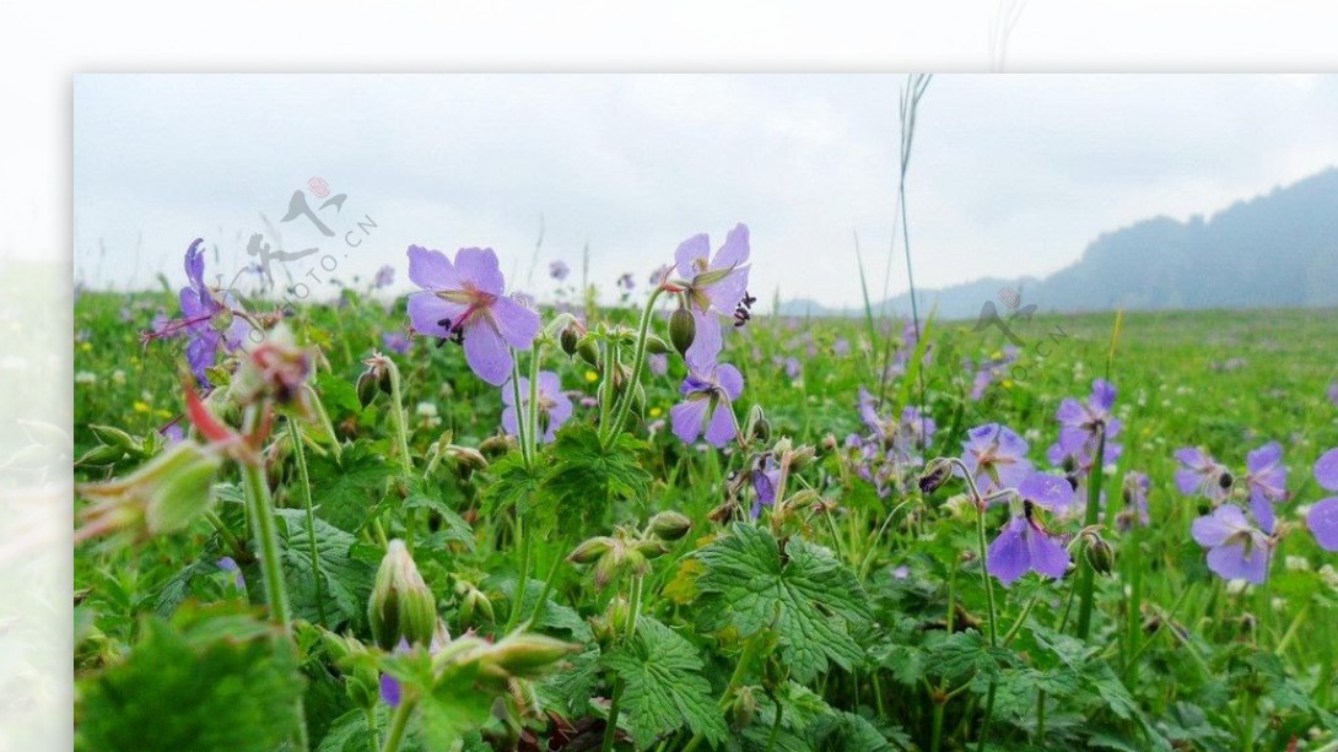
The nearer to the camera, of the serrated leaf near (194, 715) and the spot at (824, 591), is the serrated leaf near (194, 715).
The picture puts the seed pod near (400, 602) at a depth of 26.1 cm.
As for the spot at (750, 577) and the spot at (454, 713), the farther away is the spot at (750, 577).
The depth at the spot at (490, 340) is 34.9 cm.
